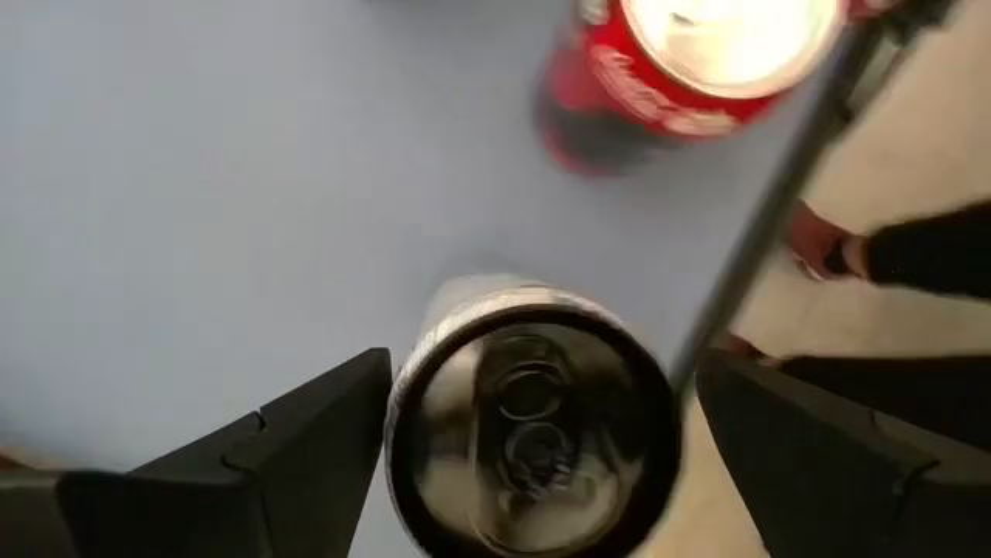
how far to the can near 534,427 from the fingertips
about 0.7in
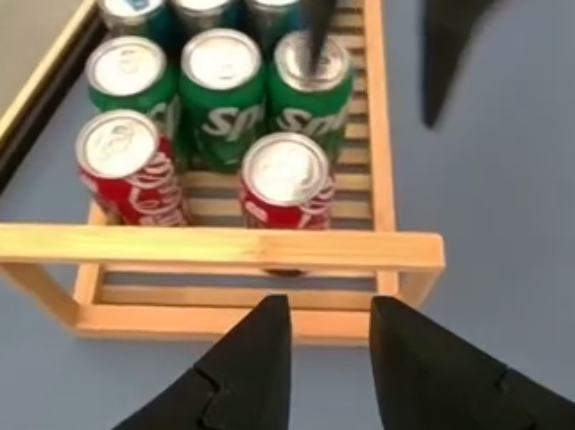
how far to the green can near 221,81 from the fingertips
about 12.9in
